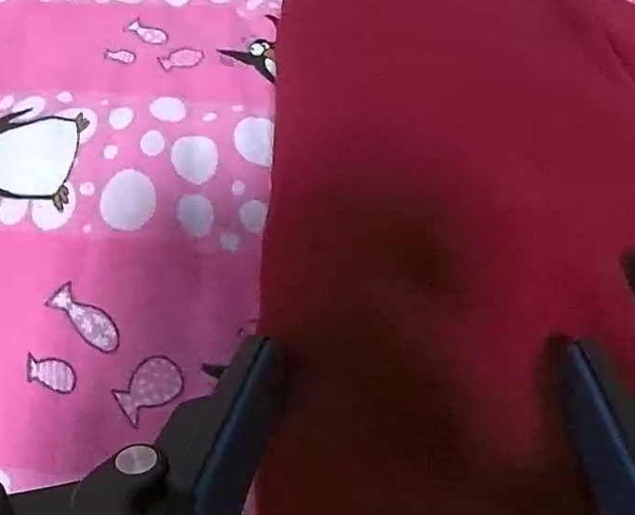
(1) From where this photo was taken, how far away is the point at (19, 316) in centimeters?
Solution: 15.0 cm, roughly.
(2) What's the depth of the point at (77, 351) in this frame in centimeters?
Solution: About 14.8 cm from the camera.
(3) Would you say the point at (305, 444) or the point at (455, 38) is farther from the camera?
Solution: That's the point at (455, 38).
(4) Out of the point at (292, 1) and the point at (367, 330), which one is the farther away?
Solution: The point at (292, 1) is further.
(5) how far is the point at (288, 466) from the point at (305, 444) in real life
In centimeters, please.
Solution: Estimated: 0.6 cm.
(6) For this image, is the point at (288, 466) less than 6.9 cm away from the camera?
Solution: no
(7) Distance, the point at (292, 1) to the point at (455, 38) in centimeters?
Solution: ~5.8 cm
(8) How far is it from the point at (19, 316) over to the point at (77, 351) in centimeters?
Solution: Just about 2.1 cm.
